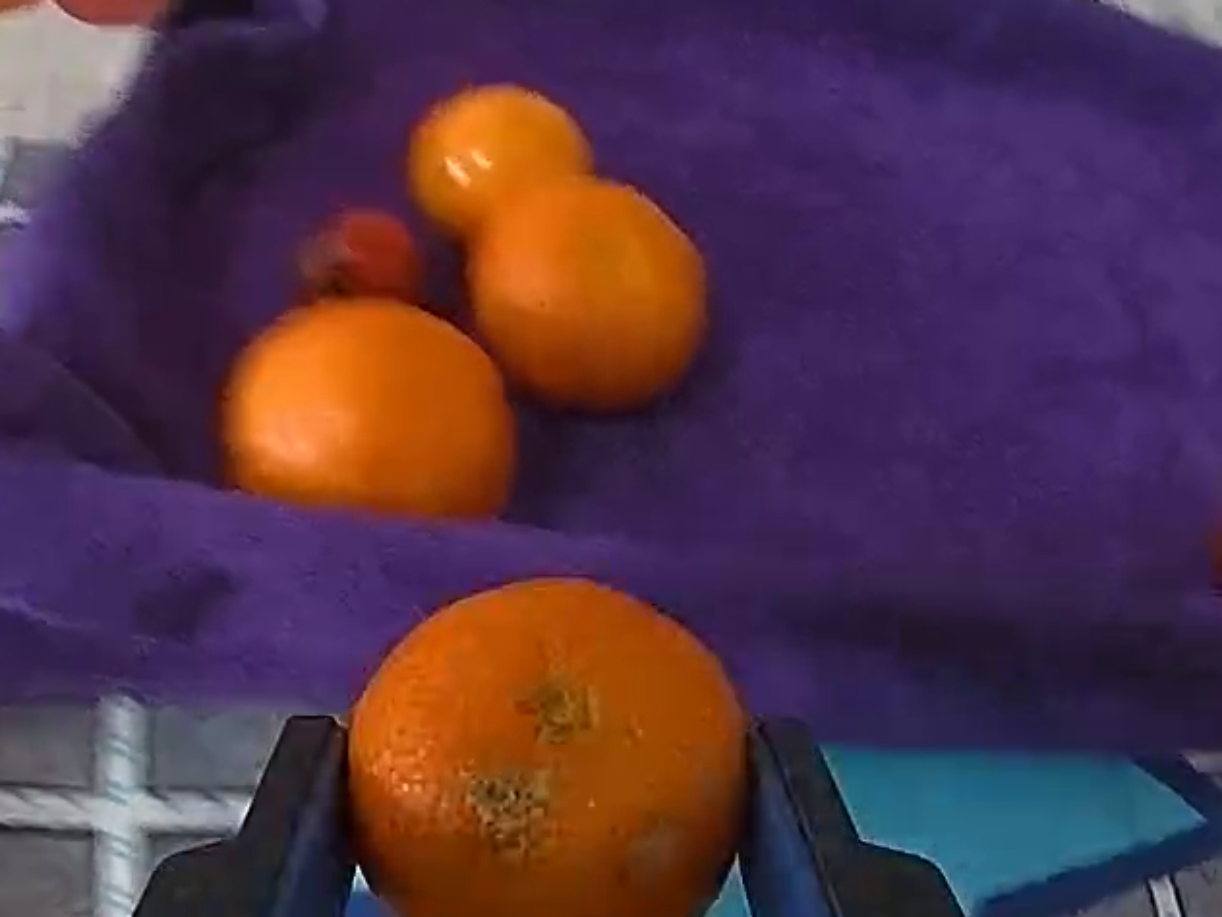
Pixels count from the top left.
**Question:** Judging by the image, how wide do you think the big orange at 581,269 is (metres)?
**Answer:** I'd estimate 0.040 metres.

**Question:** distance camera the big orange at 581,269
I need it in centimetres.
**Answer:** The camera is 19.2 centimetres from the big orange at 581,269.

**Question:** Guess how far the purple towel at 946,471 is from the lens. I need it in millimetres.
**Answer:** 218 millimetres, roughly.

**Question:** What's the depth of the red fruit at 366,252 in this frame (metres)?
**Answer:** Around 0.200 metres.

